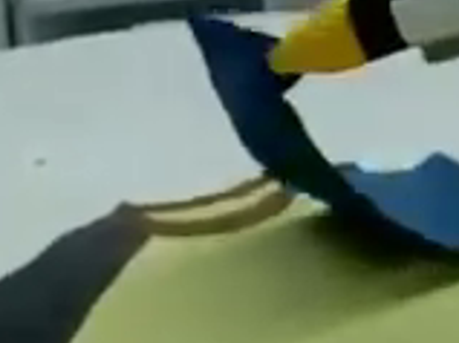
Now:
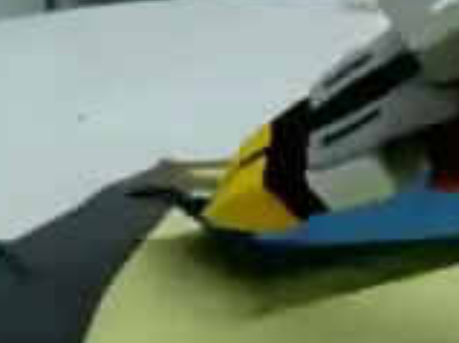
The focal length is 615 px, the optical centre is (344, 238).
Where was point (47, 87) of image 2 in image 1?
[6, 129]
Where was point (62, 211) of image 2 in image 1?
[21, 262]
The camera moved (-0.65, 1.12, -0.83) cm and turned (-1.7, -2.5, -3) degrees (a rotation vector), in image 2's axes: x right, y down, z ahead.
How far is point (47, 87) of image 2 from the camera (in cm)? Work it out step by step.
In image 1: (6, 129)
Lens distortion: too large to triangulate
Depth ≈ 57.7 cm
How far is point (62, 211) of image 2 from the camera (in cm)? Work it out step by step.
In image 1: (21, 262)
Lens distortion: too large to triangulate
Depth ≈ 36.2 cm
